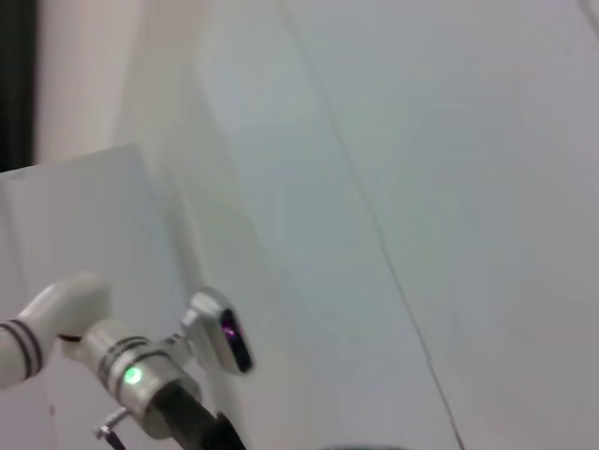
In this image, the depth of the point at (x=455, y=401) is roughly 65.8 cm.
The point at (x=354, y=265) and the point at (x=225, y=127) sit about 38.2 cm from each other.
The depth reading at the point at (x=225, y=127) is 100.0 cm.
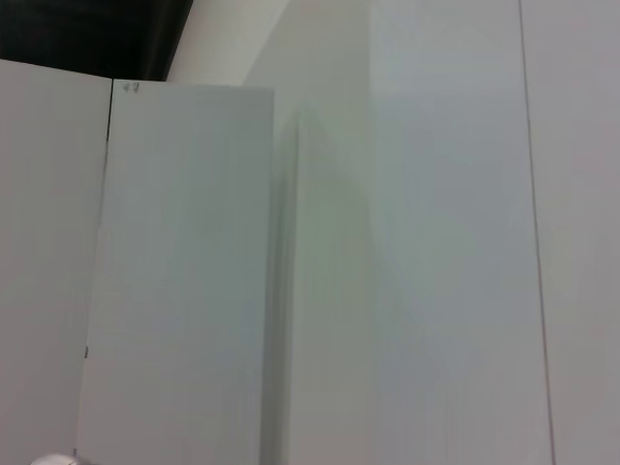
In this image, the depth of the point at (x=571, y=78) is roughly 56.2 cm.
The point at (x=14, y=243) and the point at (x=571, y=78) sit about 103.2 cm from each other.
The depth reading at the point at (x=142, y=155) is 128.7 cm.
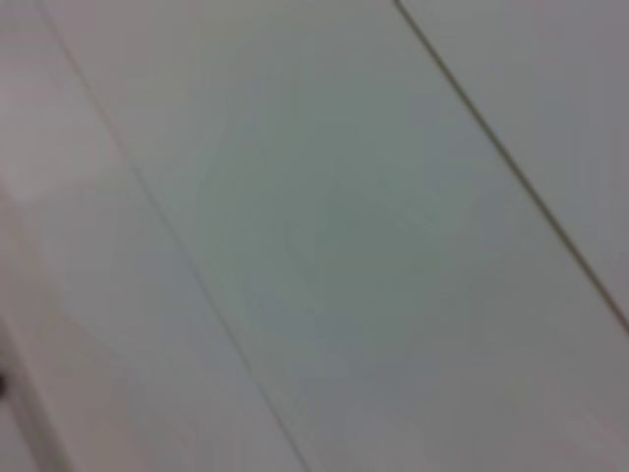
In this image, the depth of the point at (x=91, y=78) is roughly 62.6 cm.
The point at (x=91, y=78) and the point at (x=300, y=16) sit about 30.2 cm from each other.
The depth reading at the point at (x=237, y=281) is 56.1 cm.
